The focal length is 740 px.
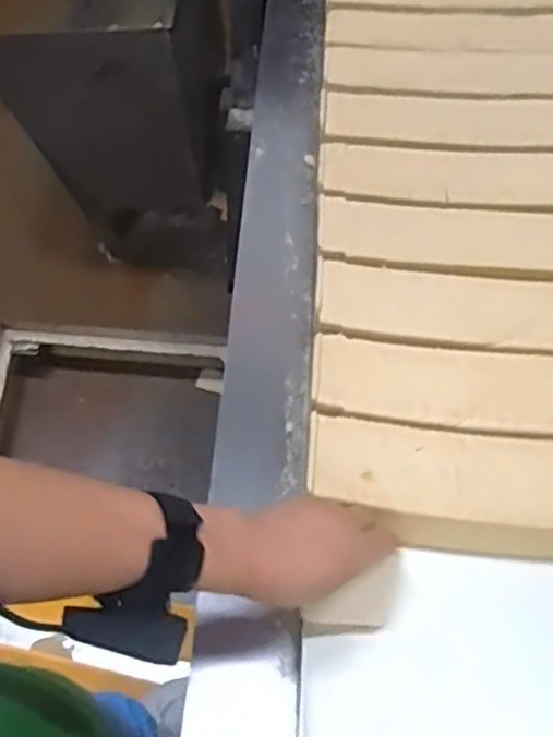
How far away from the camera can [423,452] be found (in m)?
0.599

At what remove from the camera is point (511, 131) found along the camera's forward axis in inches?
32.17

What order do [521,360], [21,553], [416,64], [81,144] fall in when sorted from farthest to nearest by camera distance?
[81,144] > [416,64] > [521,360] > [21,553]

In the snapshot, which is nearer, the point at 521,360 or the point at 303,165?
the point at 521,360

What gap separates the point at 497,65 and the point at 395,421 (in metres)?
0.493

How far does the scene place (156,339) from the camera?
5.289 feet

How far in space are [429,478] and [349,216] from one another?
0.278 m

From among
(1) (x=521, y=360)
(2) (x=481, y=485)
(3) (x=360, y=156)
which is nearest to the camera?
(2) (x=481, y=485)

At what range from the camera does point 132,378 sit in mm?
1636

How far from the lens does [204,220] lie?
1.851 meters

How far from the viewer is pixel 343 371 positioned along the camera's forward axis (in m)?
0.638

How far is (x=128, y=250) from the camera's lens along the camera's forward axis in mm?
1849

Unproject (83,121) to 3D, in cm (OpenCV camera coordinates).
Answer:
(-37.4, -47.3, 139.2)

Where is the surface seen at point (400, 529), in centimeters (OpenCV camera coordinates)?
(8.9, 11.9, 56.7)

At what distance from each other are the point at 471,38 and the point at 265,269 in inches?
16.02

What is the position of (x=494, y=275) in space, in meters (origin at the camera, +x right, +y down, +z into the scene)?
(0.195, -0.085, 0.710)

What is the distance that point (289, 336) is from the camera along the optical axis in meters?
0.721

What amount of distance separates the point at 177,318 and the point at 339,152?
1.013m

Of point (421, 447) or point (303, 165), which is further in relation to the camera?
point (303, 165)

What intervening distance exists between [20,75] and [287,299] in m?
0.893

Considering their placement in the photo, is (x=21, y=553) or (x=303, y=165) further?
(x=303, y=165)

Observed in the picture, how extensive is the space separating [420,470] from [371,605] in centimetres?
10.9

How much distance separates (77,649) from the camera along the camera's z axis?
125.4 cm
